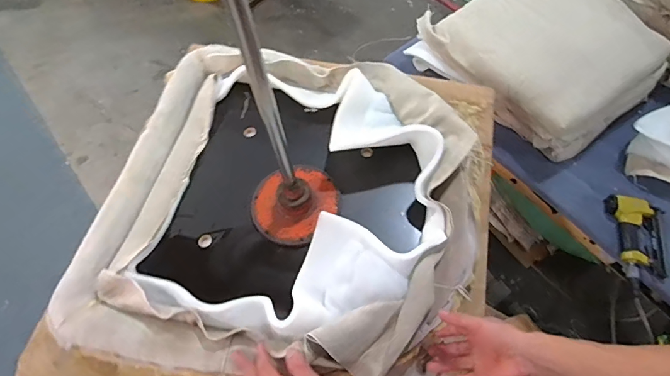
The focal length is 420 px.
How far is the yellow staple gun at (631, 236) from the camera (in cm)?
102.6
